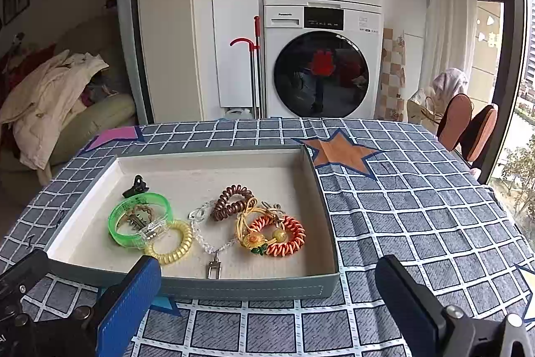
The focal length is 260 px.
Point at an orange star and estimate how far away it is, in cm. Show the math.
Pixel: (339, 150)
Opposite edges: (300, 142), (369, 156)
Span in pixels = √((369 - 300)² + (156 - 142)²) = 70 px
True span ≈ 11.8 cm
Distance = focal length × true span / span in pixels = 260 × 11.8 / 70 = 43.8 cm
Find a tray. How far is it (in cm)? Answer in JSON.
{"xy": [279, 174], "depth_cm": 34.8}
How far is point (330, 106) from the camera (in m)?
1.280
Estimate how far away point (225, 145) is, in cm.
42.7
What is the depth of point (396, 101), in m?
1.260
